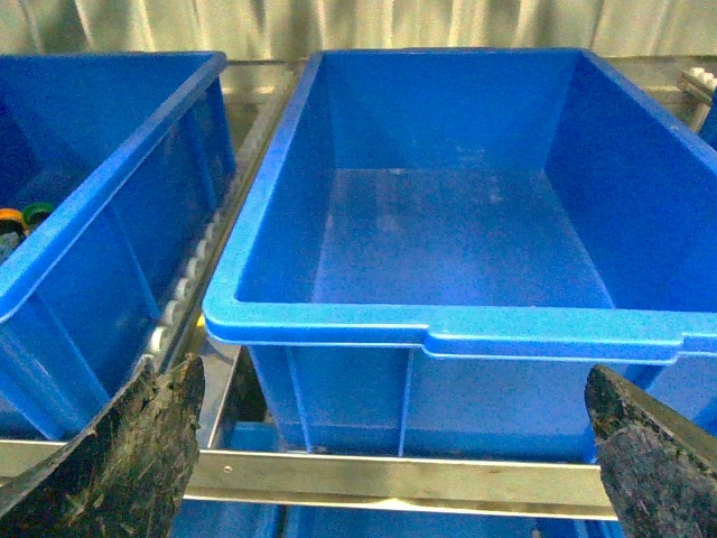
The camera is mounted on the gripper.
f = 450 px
I want to know how far the surface at 59,397 is from the surface at 596,368. In cm, please. No need to be exact. Digits only.
33
What depth does the camera see the surface at 513,362 at? In cm, please. No need to be exact. Digits only.
24
camera to the surface at 445,187 distance pls
In cm, please. No need to be exact. Digits only.
65
Which object lies further away from the lens, the surface at 59,397 or the surface at 483,233?
surface at 483,233
does the surface at 620,427 exceed 15 cm in distance from the camera
No
Next: the surface at 596,368 or the surface at 427,230, which is closer to the camera?
surface at 596,368
